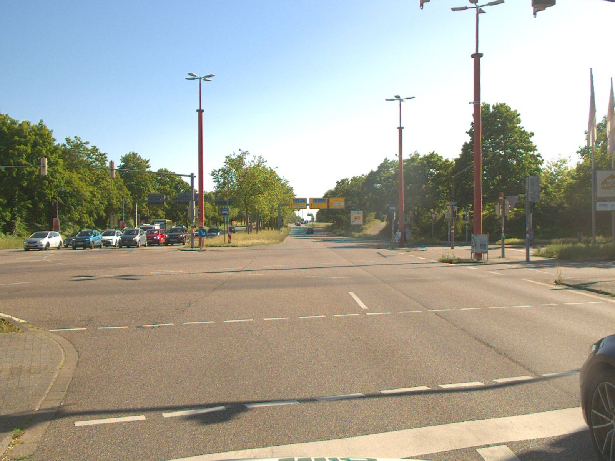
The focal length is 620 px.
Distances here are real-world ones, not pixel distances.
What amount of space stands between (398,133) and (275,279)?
3871 cm

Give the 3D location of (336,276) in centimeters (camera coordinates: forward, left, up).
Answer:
(2021, -93, -143)

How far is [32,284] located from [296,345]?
11447 mm

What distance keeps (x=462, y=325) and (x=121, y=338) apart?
546 cm

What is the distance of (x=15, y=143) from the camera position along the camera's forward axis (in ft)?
208

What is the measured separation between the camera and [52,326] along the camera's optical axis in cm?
996

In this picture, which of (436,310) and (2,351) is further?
(436,310)

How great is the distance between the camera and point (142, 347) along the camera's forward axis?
8.25m

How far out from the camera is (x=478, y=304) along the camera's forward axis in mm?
13108

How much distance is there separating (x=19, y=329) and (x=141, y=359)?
310 cm

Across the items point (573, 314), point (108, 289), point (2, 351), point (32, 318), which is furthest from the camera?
point (108, 289)

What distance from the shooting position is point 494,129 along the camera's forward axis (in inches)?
2564

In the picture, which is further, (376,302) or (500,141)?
(500,141)

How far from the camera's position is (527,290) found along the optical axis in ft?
53.0

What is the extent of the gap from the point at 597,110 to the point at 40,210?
65.6m

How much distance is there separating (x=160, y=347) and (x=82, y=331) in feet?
6.48

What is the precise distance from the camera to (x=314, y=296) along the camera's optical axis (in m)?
14.4

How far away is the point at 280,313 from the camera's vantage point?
11.5m

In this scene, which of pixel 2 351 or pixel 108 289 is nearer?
pixel 2 351

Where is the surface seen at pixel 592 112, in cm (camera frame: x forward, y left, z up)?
(3519, -1603, 633)

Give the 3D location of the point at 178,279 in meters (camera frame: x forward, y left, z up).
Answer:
(18.82, 3.94, -1.42)

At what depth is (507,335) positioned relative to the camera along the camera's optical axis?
9.47 m

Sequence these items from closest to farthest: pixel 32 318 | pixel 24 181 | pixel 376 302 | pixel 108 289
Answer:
pixel 32 318
pixel 376 302
pixel 108 289
pixel 24 181
